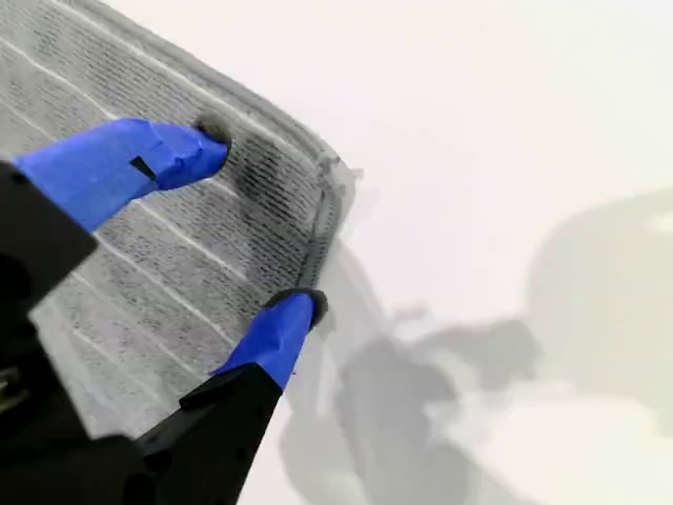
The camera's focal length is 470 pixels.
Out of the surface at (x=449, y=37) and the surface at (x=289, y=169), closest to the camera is the surface at (x=449, y=37).
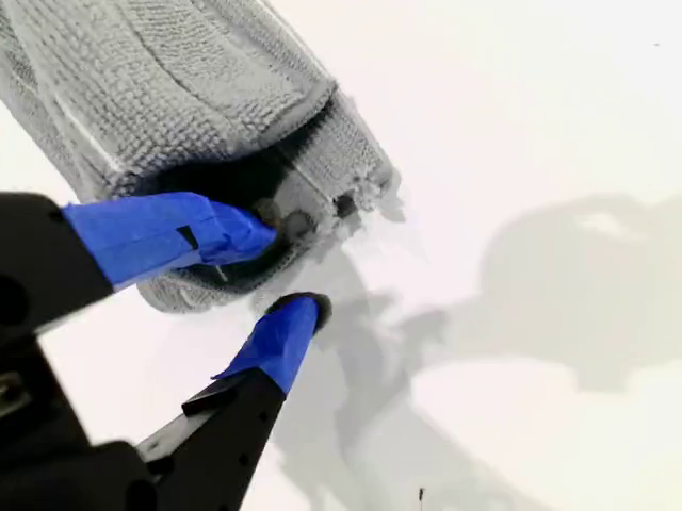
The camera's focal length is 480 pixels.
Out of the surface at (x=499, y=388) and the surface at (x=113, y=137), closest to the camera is the surface at (x=113, y=137).
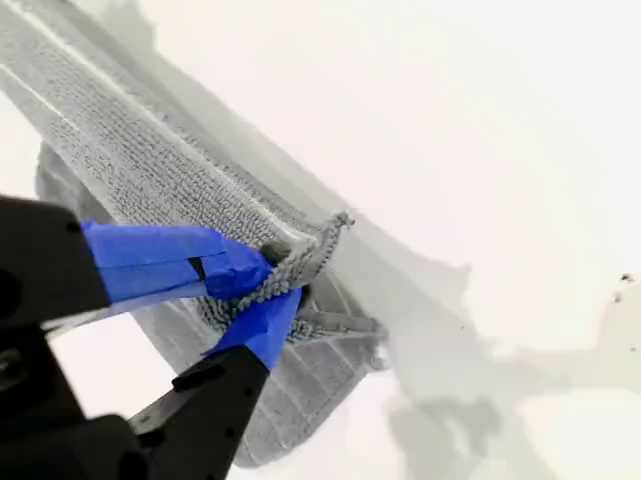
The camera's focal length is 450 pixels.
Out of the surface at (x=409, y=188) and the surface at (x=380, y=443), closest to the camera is the surface at (x=409, y=188).
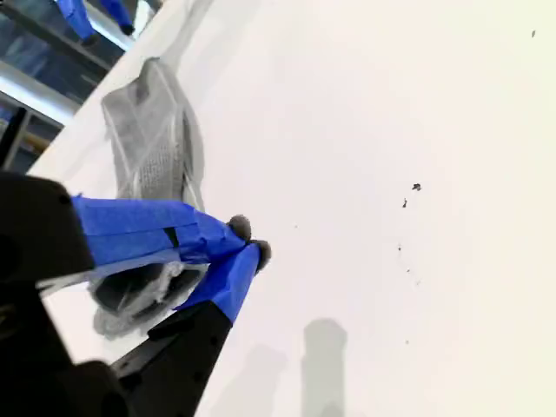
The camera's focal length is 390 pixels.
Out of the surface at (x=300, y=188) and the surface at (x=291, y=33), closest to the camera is the surface at (x=300, y=188).
